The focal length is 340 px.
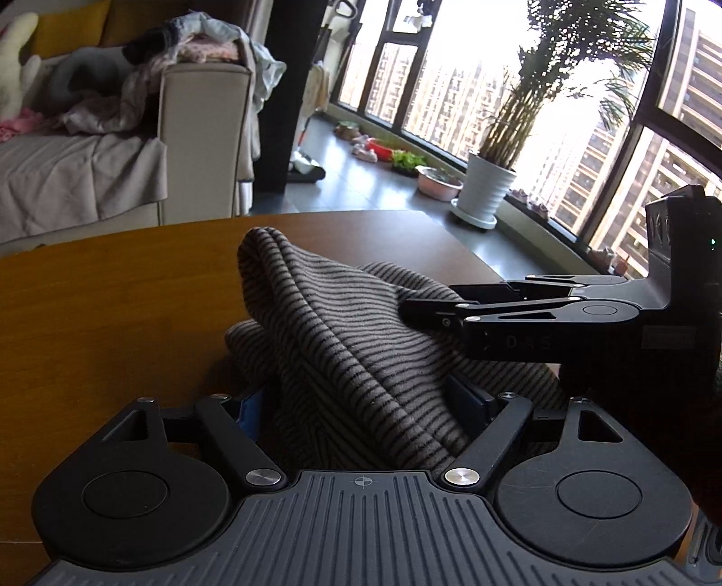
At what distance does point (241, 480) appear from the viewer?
0.198 ft

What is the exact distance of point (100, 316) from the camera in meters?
0.185

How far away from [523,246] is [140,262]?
6.837ft

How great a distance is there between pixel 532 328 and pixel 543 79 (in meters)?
2.057

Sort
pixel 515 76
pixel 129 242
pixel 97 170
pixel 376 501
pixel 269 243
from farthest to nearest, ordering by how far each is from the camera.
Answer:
1. pixel 515 76
2. pixel 97 170
3. pixel 129 242
4. pixel 269 243
5. pixel 376 501

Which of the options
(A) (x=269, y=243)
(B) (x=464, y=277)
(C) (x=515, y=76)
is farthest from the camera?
(C) (x=515, y=76)

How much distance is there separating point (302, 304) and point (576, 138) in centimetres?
212.9

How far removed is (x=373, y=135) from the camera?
3.110 m

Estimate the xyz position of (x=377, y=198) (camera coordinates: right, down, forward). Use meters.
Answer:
(0.097, -0.596, 1.962)

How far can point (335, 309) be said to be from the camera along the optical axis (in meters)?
0.142

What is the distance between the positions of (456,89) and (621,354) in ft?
9.271

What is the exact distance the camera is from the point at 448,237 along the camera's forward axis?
42.3cm

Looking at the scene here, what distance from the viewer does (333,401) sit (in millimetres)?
116

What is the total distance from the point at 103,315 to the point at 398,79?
134.08 inches

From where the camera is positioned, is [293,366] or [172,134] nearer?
[293,366]

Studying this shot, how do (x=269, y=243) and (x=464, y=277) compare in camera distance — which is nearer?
(x=269, y=243)

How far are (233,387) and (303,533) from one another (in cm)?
14.8

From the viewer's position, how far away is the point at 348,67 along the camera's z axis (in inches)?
132.81

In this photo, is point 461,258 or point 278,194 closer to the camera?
point 461,258

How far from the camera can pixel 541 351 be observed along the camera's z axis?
0.434 feet

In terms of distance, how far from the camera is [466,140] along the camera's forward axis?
7.691 ft

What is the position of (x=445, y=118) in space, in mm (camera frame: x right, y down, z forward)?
(695, -1497, 2463)

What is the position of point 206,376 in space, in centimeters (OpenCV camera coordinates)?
(-9.1, 4.6, 18.1)
